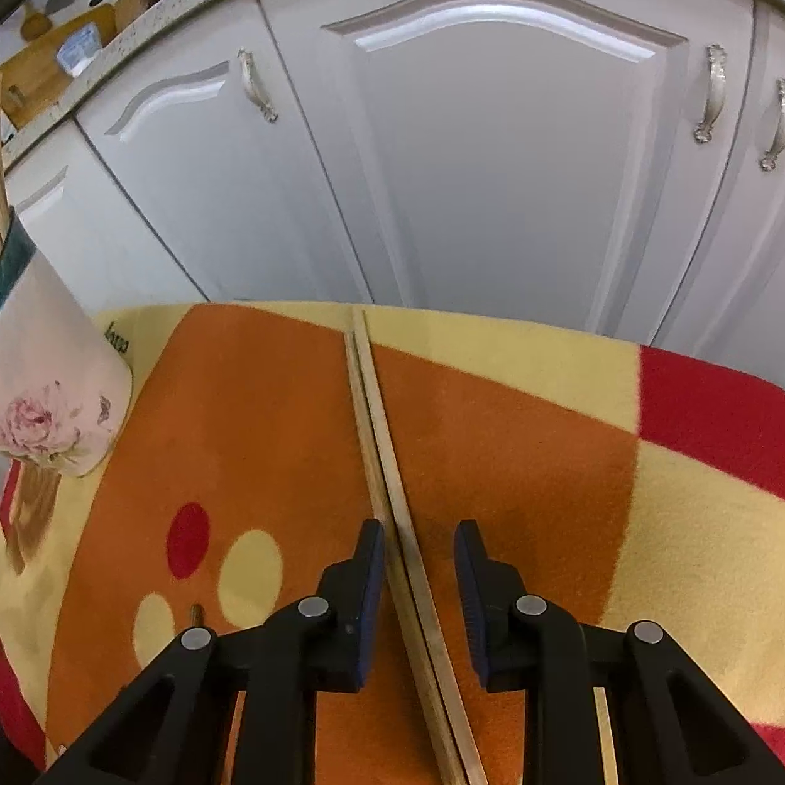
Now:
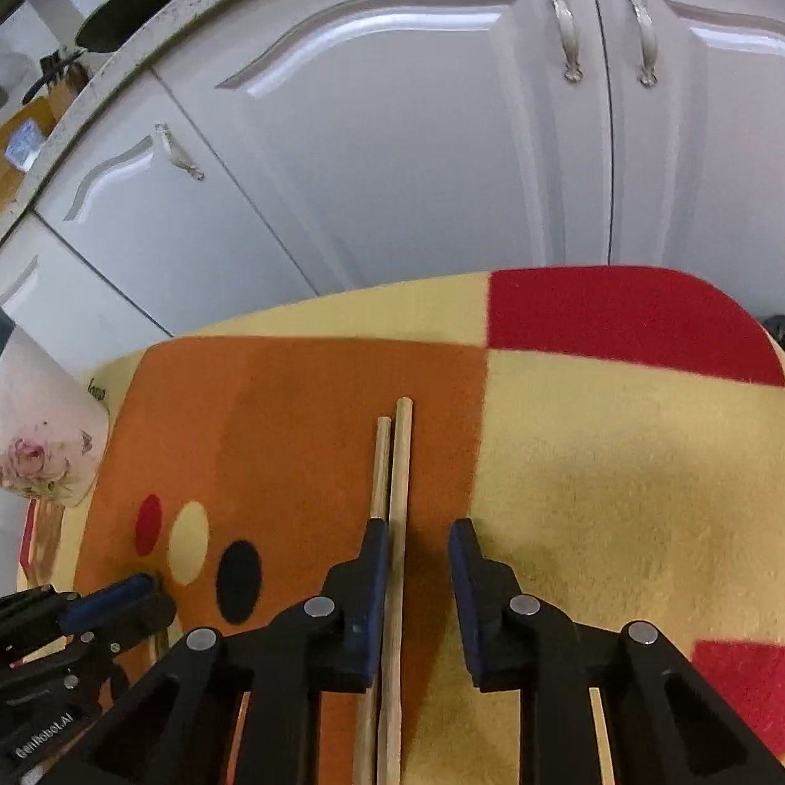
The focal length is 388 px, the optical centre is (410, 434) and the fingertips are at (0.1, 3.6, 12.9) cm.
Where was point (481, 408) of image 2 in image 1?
[625, 501]
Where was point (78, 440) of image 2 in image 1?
[95, 407]
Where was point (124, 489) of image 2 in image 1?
[148, 478]
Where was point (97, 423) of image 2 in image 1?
[118, 386]
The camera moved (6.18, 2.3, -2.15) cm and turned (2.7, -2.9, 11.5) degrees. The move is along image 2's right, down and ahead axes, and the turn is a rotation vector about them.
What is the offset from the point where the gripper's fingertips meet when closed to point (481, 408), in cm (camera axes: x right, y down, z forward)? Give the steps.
In image 1: (625, 501)
Lens distortion: too large to triangulate
Estimated depth: about 14.1 cm
Right of the camera = (x - centre x) * depth / focal length = (481 - 410) * 14.1 / 388 = 2.6 cm
Down from the camera = (y - centre y) * depth / focal length = (408 - 434) * 14.1 / 388 = -0.9 cm
From the fingertips = (right, down, depth) - fingertips = (2.6, -0.9, 14.1) - (0.1, 3.6, 12.9) = (2.5, -4.5, 1.2) cm
Between the fingers? no
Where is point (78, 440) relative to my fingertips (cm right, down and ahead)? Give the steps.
In image 1: (95, 407)
Lens distortion: too large to triangulate
Estimated depth: about 19.9 cm
Right of the camera: about -23.4 cm
Down from the camera: about 0.5 cm
From the fingertips = (right, down, depth) - fingertips = (-23.4, 0.5, 19.9) - (0.1, 3.6, 12.9) = (-23.5, -3.1, 7.0) cm
Between the fingers? no
